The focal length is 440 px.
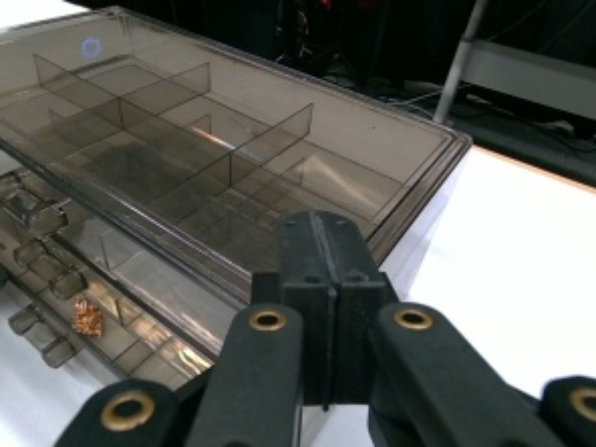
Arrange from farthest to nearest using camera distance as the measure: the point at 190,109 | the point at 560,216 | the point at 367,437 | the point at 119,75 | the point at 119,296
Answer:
the point at 560,216, the point at 119,75, the point at 190,109, the point at 367,437, the point at 119,296

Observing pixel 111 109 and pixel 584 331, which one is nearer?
pixel 111 109

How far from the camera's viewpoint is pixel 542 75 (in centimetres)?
151.8

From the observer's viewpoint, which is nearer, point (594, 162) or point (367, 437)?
point (367, 437)

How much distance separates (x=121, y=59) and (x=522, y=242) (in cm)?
29.0

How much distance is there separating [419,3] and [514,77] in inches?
19.79

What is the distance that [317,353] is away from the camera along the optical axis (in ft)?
0.255

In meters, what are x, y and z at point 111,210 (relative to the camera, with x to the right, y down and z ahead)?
(-0.056, -0.004, 0.128)

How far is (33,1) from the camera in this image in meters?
0.560

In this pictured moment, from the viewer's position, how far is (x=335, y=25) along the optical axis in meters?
1.960

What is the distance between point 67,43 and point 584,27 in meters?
1.933

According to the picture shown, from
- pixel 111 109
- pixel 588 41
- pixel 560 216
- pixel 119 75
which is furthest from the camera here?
pixel 588 41

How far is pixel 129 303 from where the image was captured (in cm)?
14.3

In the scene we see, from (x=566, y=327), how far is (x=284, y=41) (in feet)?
5.989

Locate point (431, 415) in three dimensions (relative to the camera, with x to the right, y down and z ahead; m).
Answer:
(0.016, 0.023, 0.053)

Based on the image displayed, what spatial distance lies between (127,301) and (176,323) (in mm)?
31

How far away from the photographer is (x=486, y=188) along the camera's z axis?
34.8 cm

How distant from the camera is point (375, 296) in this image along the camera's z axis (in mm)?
77

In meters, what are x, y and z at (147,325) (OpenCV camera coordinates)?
(-0.053, 0.036, 0.153)

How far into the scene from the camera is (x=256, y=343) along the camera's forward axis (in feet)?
0.208

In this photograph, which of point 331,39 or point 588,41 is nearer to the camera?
point 588,41

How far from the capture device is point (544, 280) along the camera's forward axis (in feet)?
0.909

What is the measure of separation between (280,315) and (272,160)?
5.96 inches
